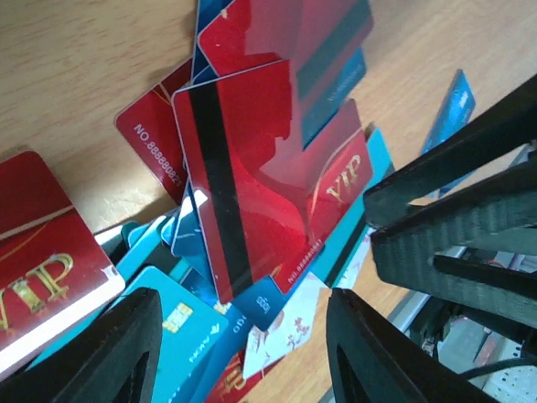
To line up with the gripper, the red credit card near (x=31, y=272) should be shifted sideways, as seen in the image, to the right.
For the red credit card near (x=31, y=272) to get to the sleeved red card near (x=272, y=210), it must be dragged across the image to the right.
The red credit card near (x=31, y=272) is the target; the vertical direction the sleeved red card near (x=272, y=210) needs to travel in the image is down.
the depth move for the sleeved red card near (x=272, y=210) to reach the red credit card near (x=31, y=272), relative to the camera, is closer
